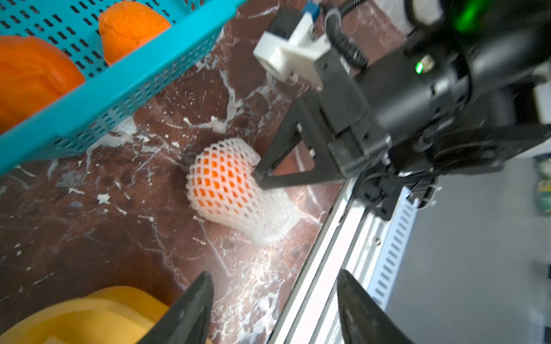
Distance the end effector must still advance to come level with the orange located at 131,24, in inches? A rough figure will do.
Approx. 5 inches
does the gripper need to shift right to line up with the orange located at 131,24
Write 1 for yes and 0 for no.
0
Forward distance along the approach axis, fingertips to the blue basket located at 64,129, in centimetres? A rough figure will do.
Approx. 4 centimetres
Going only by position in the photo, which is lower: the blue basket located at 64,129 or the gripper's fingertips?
The gripper's fingertips
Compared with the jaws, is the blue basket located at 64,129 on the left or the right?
Left
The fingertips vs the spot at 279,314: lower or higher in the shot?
Higher
